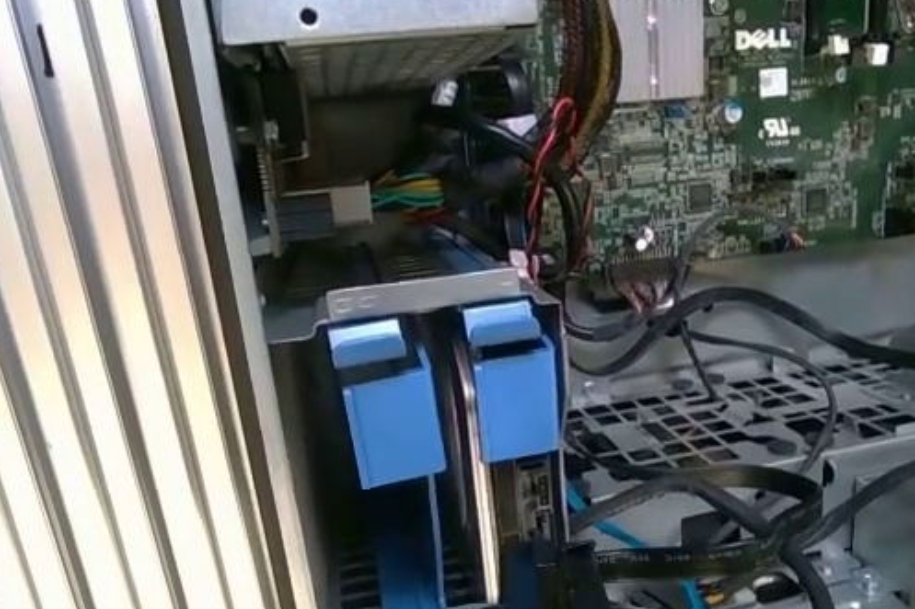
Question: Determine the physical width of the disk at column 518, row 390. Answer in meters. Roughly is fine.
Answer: roughly 0.02 meters

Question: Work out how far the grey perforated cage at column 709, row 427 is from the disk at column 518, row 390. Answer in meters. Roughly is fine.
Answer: I get 0.15 meters.

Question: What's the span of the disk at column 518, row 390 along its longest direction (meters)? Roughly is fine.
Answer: Best guess, 0.04 meters.

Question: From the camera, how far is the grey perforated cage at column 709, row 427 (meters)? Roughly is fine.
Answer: Maybe 0.30 meters.

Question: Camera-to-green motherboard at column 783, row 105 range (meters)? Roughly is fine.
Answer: The green motherboard at column 783, row 105 sits about 0.31 meters away.

